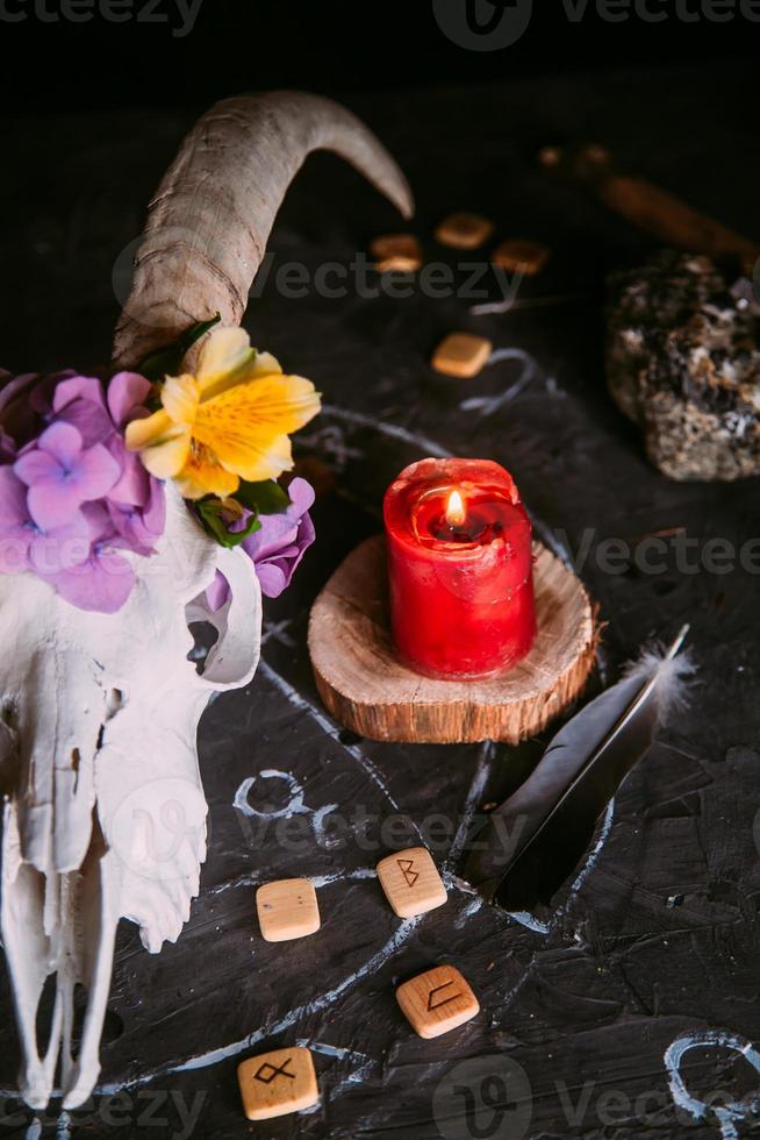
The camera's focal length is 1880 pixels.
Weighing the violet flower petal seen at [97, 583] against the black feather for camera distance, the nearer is the violet flower petal.
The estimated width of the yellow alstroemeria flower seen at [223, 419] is 6 centimeters.
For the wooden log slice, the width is 11 centimeters.
